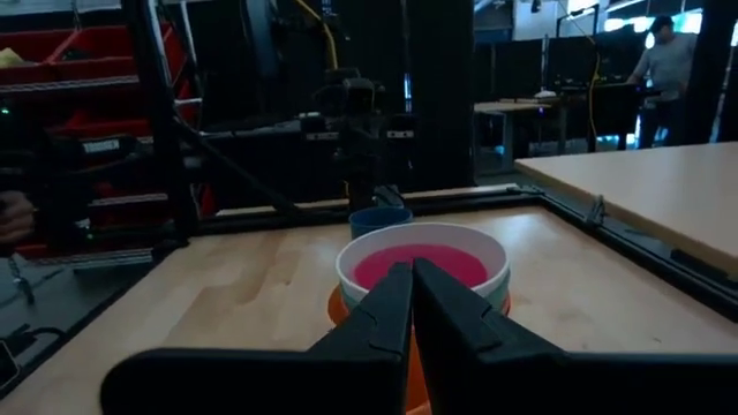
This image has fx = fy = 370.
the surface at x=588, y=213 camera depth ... 640 mm
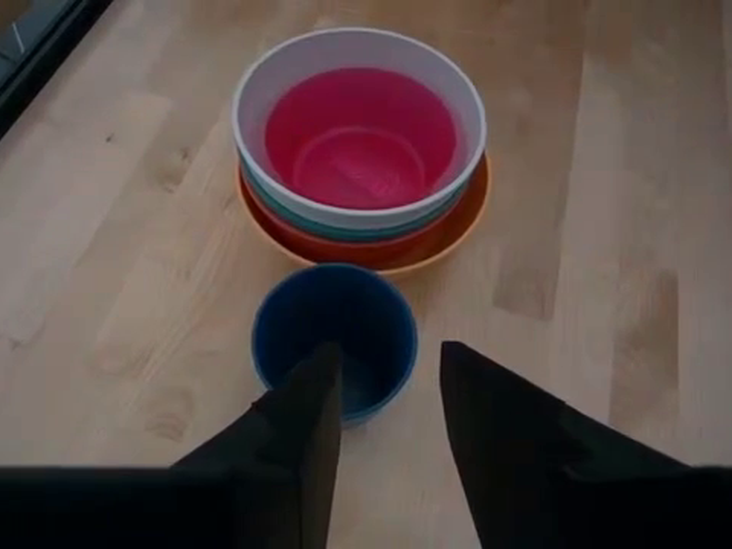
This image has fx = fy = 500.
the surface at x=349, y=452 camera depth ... 301 mm
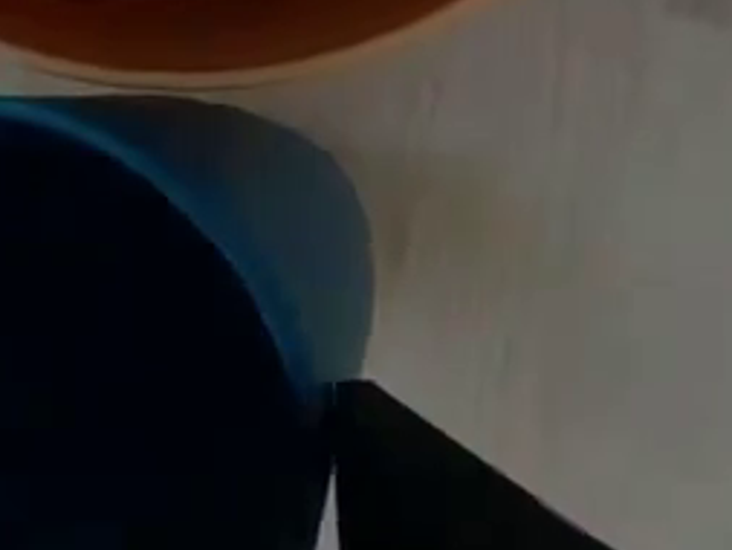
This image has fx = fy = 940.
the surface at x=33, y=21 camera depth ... 131 mm
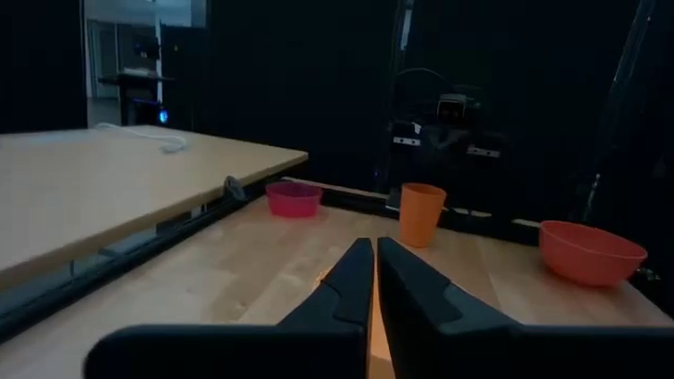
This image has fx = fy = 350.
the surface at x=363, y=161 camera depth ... 1306 mm
